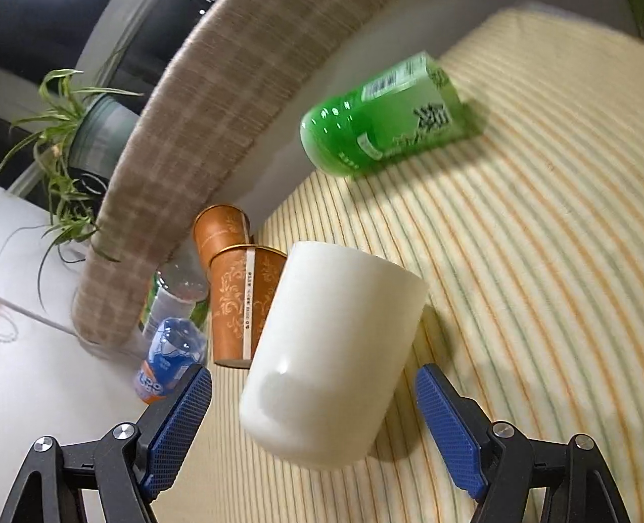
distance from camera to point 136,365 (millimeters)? 594 millimeters from the camera.
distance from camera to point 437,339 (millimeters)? 149 millimeters from the camera.
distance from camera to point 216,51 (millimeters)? 248 millimeters from the camera.
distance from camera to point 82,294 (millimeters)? 442 millimeters from the camera.
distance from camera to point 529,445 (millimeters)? 57 millimeters from the camera.
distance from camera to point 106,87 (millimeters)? 781 millimeters from the camera.
